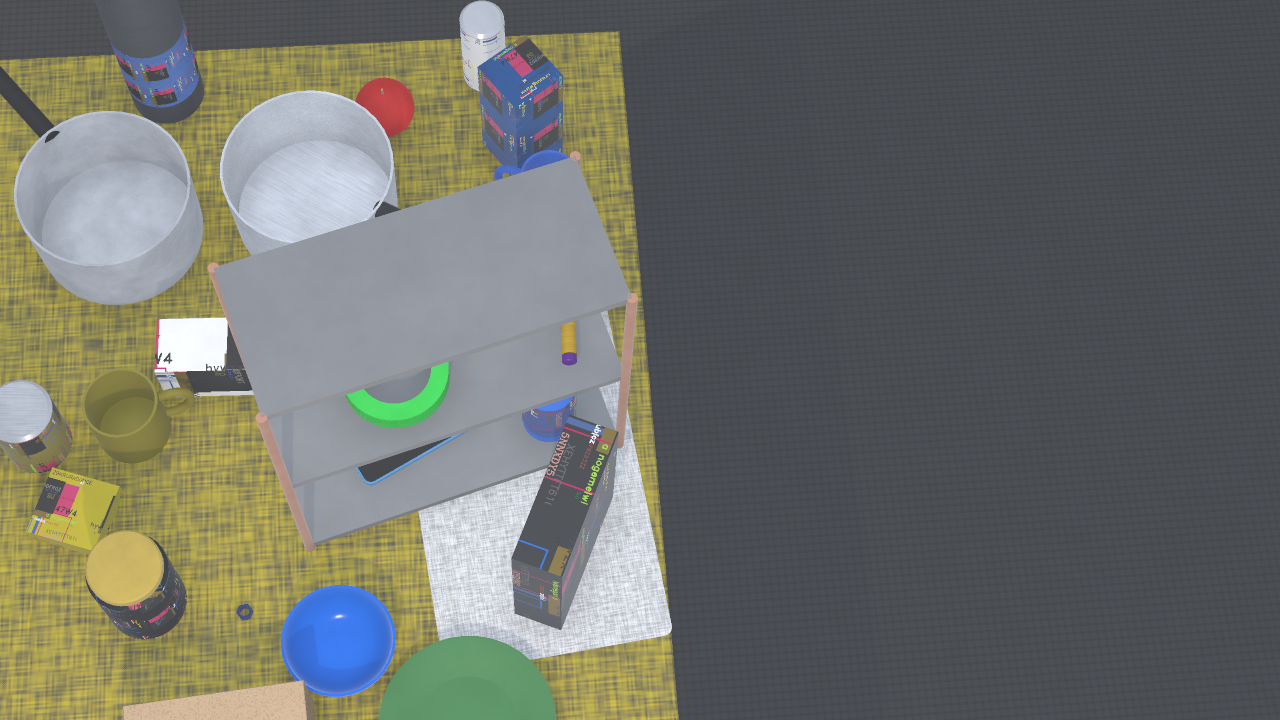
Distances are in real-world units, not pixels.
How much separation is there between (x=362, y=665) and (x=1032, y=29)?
1872mm

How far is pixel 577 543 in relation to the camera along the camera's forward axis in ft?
6.90

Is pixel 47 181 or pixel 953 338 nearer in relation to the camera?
pixel 47 181

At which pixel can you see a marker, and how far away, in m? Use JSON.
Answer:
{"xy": [569, 343], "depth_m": 2.149}

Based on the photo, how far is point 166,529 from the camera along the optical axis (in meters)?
2.29

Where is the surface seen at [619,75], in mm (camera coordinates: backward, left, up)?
(-2539, 26, 357)

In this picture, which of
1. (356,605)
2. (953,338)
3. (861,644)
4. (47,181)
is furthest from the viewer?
(953,338)

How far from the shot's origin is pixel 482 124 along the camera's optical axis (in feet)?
8.02

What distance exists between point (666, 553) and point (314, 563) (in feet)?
3.14

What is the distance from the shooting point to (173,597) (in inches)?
86.18

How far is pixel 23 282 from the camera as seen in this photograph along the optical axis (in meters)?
2.40

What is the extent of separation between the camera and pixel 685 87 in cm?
346.3

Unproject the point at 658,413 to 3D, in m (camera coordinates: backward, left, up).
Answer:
(-3.234, -0.030, -0.085)

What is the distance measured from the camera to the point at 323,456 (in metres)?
2.11

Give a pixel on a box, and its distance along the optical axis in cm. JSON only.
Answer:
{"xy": [564, 522], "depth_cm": 208.8}

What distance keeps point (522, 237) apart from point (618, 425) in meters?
0.36

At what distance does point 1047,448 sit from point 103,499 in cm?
158.1

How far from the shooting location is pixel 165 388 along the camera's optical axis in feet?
7.63
